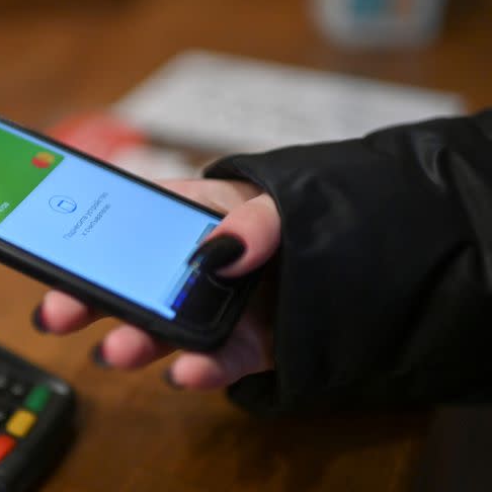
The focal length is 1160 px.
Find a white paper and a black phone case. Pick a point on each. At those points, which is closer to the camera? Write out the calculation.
White paper: pixel (268, 105), depth ≈ 62.2 cm
Black phone case: pixel (49, 268), depth ≈ 38.8 cm
Depths: 38.8 < 62.2
Closer to the camera: black phone case
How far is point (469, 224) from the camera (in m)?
0.40
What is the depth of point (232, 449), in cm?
41.7
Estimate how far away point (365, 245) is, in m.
0.39
